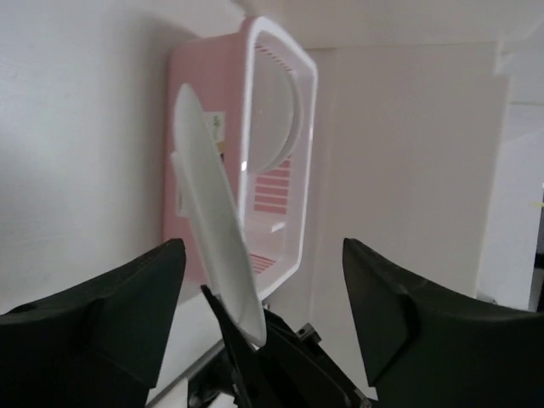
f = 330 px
The estimated depth of point (x=169, y=166) from the camera is 49.1 cm.
Of the pair point (x=474, y=20) and point (x=6, y=151), the one farther out is point (x=474, y=20).
Point (x=446, y=97) and point (x=437, y=331) differ in depth, and the closer of them is point (x=437, y=331).
